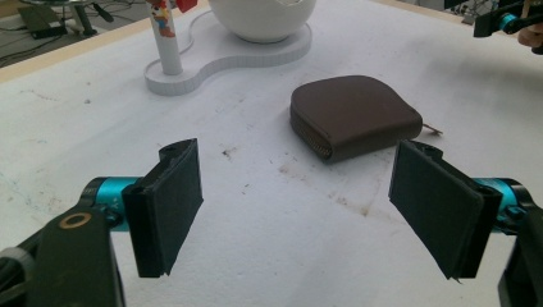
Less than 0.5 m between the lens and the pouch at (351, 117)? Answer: Yes.
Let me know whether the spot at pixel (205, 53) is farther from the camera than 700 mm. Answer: No.
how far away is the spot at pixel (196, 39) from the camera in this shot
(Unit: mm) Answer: 350 mm.
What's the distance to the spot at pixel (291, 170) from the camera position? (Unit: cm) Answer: 22.5 cm.
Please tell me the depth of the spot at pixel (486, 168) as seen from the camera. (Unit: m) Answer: 0.244 m.
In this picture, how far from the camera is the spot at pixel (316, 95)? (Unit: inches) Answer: 10.1 in.
